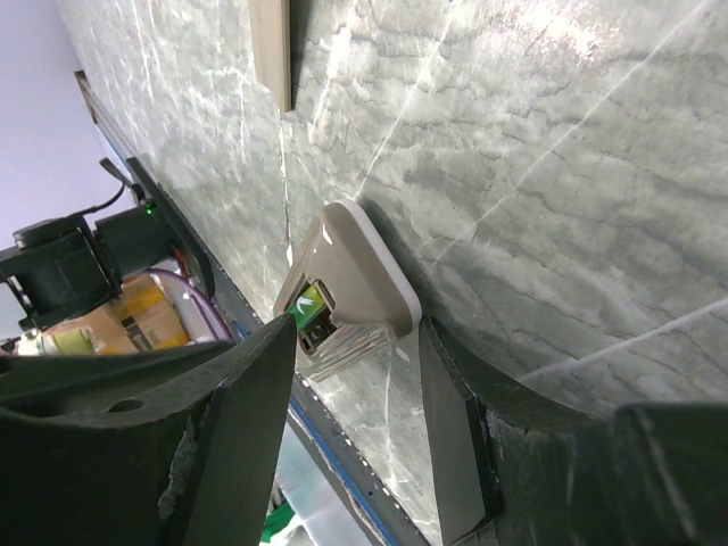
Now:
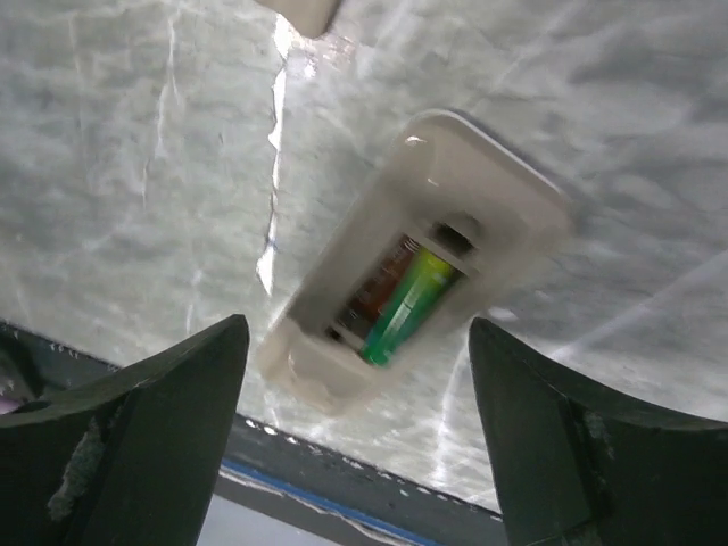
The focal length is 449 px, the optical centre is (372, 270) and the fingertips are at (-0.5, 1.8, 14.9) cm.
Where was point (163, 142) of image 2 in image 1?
[244, 155]
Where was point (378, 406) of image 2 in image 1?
[353, 398]
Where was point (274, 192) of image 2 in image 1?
[287, 205]
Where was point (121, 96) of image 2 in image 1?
[228, 121]
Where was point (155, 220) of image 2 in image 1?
[246, 202]
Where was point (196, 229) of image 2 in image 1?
[261, 215]
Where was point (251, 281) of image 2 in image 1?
[285, 262]
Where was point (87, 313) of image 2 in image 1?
[228, 250]
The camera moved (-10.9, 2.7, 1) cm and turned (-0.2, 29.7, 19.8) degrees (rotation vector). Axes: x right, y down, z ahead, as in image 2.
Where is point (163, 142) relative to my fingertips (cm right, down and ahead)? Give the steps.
Match in image 1: (244, 155)
Lens distortion: small
Corrected for the turn = (244, 155) rotated by (0.2, -29.7, -19.8) degrees = (-135, 229)
Parallax in x = -135 - 163 = -298 px
Pixels from centre = -135 - 372 = -507 px
Depth = (focal length * move right - pixels from centre * move ahead) / parallax = (449 * (-10.9) - (-507) * 1) / (-298) = (-4894.1 - (-507)) / (-298) = -4387.1 / (-298) = 14.7 cm
Right of the camera = (x - centre x) * depth / focal length = (163 - 372) * 14.7 / 449 = -6.8 cm
Down from the camera = (y - centre y) * depth / focal length = (142 - 270) * 14.7 / 449 = -4.2 cm
Offset = (right, down, depth) - fingertips = (-6.8, -4.2, 14.7) - (-0.5, 1.8, 14.9) = (-6.3, -6.0, -0.2) cm
Between the fingers? no
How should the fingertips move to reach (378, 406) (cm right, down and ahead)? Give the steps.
Match in image 1: (353, 398)
Lens distortion: small
Corrected for the turn = (353, 398) rotated by (0.2, -29.7, -19.8) degrees = (152, 458)
Parallax in x = 152 - 378 = -226 px
Pixels from centre = 152 - 372 = -220 px
Depth = (focal length * move right - pixels from centre * move ahead) / parallax = (449 * (-10.9) - (-220) * 1) / (-226) = (-4894.1 - (-220)) / (-226) = -4674.1 / (-226) = 20.7 cm
Right of the camera = (x - centre x) * depth / focal length = (378 - 372) * 20.7 / 449 = 0.3 cm
Down from the camera = (y - centre y) * depth / focal length = (406 - 270) * 20.7 / 449 = 6.3 cm
Offset = (right, down, depth) - fingertips = (0.3, 6.3, 20.7) - (-0.5, 1.8, 14.9) = (0.8, 4.5, 5.8) cm
Between the fingers? no
